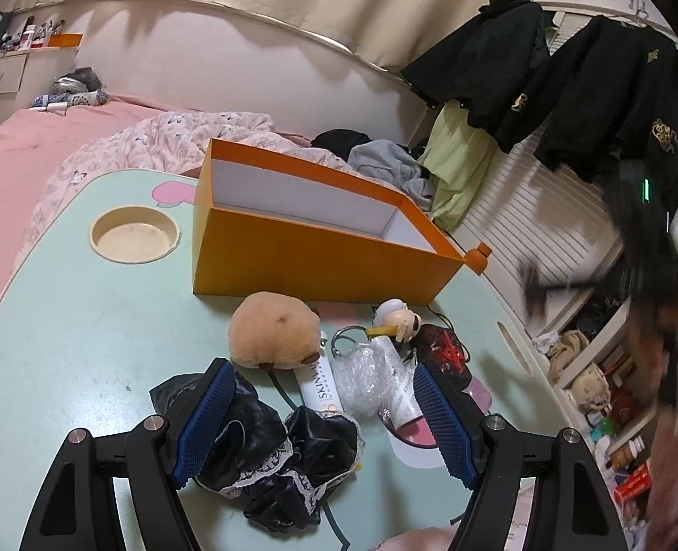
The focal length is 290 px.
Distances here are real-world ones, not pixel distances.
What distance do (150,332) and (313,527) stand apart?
0.476 ft

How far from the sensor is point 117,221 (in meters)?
0.20

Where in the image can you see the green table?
[69, 340]

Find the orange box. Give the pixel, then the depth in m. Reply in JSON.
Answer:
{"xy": [324, 260], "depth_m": 0.212}

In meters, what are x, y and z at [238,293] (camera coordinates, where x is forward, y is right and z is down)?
(0.206, -0.073, 0.013)

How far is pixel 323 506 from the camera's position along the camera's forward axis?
0.382 ft

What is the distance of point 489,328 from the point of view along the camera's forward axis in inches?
14.68

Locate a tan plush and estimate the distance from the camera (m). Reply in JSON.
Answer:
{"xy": [275, 333], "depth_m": 0.148}

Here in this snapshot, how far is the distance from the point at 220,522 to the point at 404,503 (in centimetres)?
10.9

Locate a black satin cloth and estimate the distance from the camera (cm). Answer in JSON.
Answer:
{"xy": [273, 444], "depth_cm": 9.6}

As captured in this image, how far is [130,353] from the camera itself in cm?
13.2

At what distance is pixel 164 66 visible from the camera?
82.3 centimetres

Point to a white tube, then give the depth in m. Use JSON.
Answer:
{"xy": [320, 383], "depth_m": 0.156}

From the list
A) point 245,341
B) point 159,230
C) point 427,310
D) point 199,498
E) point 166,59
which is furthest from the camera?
point 166,59

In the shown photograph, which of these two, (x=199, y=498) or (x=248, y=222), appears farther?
(x=248, y=222)

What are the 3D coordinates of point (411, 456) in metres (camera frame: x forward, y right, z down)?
(0.166, 0.051, 0.121)

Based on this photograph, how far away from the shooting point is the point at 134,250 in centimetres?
19.3

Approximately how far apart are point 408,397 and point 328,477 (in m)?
0.08

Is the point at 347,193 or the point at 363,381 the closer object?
the point at 363,381

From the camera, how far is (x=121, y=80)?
763 mm

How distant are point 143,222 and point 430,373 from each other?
25.7 centimetres

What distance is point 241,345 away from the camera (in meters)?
0.14

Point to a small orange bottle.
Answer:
(479, 257)
